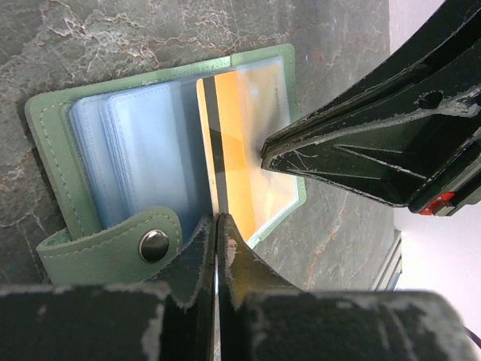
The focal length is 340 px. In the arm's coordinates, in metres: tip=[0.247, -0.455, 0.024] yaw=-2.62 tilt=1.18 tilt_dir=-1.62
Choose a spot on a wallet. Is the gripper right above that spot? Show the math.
Wallet: at (102, 125)
Where the gripper would land: (193, 220)
Error right in the image ≈ -0.053 m
Error up in the image ≈ 0.036 m
Image right, in the arm's axes = (cos(yaw), sin(yaw)) = (cos(-2.62), sin(-2.62)) = (-0.867, -0.498)
Image up, in the arm's axes = (-sin(yaw), cos(yaw)) = (0.498, -0.867)
Move = error right × image right + error up × image up = -0.053 × (-0.867, -0.498) + 0.036 × (0.498, -0.867) = (0.064, -0.005) m
Target = tip + move = (0.247, -0.455) + (0.064, -0.005) = (0.311, -0.460) m
Distance to move = √(0.064² + (-0.005)²) = 0.064 m
Lined up (within 0.02 m)? 0.064 ≥ 0.02, so no
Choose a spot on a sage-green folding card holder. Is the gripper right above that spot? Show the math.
Sage-green folding card holder: at (88, 254)
Where the gripper would land: (193, 220)
Error right in the image ≈ -0.063 m
Error up in the image ≈ -0.003 m
Image right, in the arm's axes = (cos(yaw), sin(yaw)) = (cos(-2.62), sin(-2.62)) = (-0.867, -0.498)
Image up, in the arm's axes = (-sin(yaw), cos(yaw)) = (0.498, -0.867)
Move = error right × image right + error up × image up = -0.063 × (-0.867, -0.498) + (-0.003) × (0.498, -0.867) = (0.053, 0.034) m
Target = tip + move = (0.247, -0.455) + (0.053, 0.034) = (0.300, -0.421) m
Distance to move = √(0.053² + 0.034²) = 0.063 m
Lined up (within 0.02 m)? 0.063 ≥ 0.02, so no
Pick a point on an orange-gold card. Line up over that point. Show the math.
Orange-gold card: at (242, 101)
Where the gripper would land: (193, 220)
Error right in the image ≈ 0.025 m
Error up in the image ≈ 0.057 m
Image right, in the arm's axes = (cos(yaw), sin(yaw)) = (cos(-2.62), sin(-2.62)) = (-0.867, -0.498)
Image up, in the arm's axes = (-sin(yaw), cos(yaw)) = (0.498, -0.867)
Move = error right × image right + error up × image up = 0.025 × (-0.867, -0.498) + 0.057 × (0.498, -0.867) = (0.007, -0.062) m
Target = tip + move = (0.247, -0.455) + (0.007, -0.062) = (0.254, -0.517) m
Distance to move = √(0.007² + (-0.062)²) = 0.062 m
Already lined up (within 0.02 m)? 0.062 ≥ 0.02, so no
